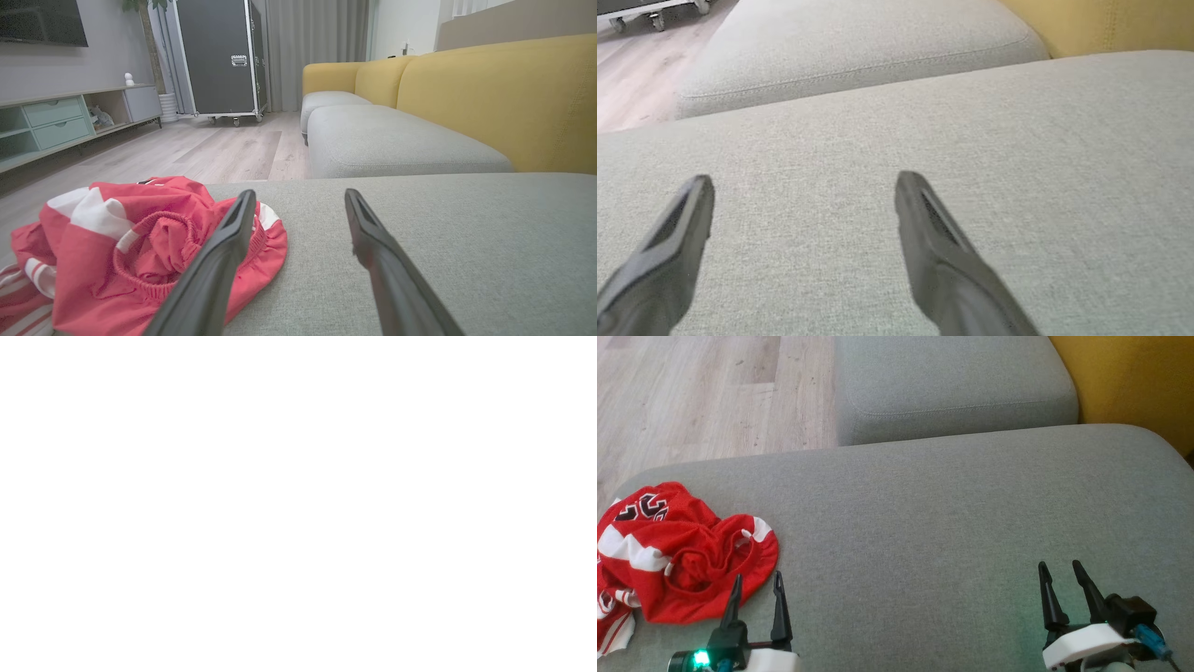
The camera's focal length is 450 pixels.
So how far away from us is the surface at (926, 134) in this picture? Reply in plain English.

Approximately 34.9 cm.

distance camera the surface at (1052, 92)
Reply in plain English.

40.5 cm or so.

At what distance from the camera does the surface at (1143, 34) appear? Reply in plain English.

Estimated at 60.6 cm.

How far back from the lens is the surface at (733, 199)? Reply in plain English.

I'd say 28.9 cm.

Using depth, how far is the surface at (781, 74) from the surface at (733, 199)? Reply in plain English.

Roughly 37.1 cm in a straight line.

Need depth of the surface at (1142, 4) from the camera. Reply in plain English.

About 58.7 cm.

